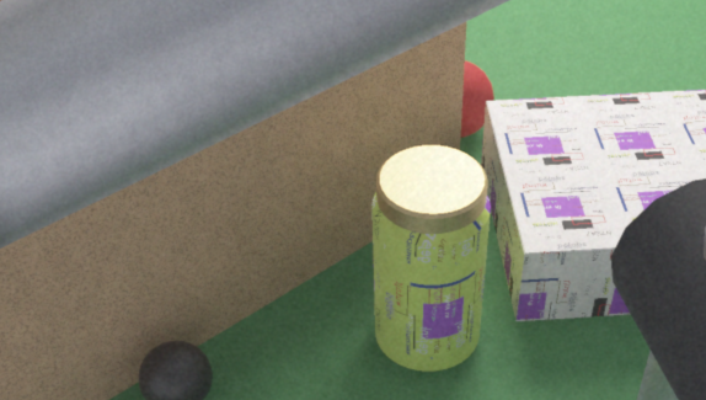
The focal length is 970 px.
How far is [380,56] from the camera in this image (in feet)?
0.869

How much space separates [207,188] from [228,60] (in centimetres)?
30.9

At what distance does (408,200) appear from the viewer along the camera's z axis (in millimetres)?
518

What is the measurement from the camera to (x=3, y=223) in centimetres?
27.2

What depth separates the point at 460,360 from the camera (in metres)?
0.592

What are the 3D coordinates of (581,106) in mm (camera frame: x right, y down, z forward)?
(163, -67, 691)

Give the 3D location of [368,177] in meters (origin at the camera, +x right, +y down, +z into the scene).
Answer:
(0.010, -0.015, 0.645)

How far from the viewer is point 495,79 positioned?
0.828m

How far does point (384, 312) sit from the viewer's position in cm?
57.5

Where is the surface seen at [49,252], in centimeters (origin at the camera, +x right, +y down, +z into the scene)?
(-15.5, 2.7, 50.3)

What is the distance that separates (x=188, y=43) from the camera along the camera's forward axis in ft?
0.807

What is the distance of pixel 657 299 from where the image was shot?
1.304ft

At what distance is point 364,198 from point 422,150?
4.45 inches

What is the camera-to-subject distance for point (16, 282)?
0.499 meters

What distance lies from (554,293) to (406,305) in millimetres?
109
